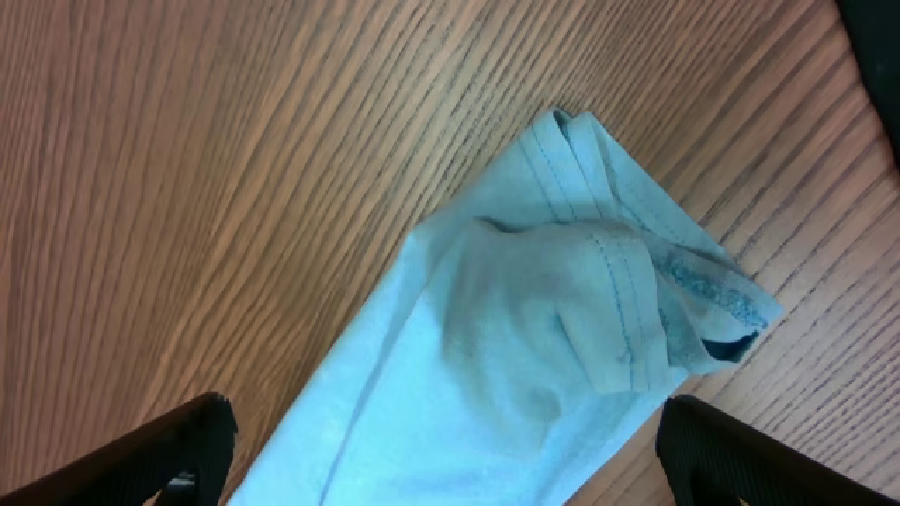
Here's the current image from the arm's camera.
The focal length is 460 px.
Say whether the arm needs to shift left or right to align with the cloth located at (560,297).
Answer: right
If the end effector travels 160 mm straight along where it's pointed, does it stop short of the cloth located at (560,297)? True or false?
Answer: false
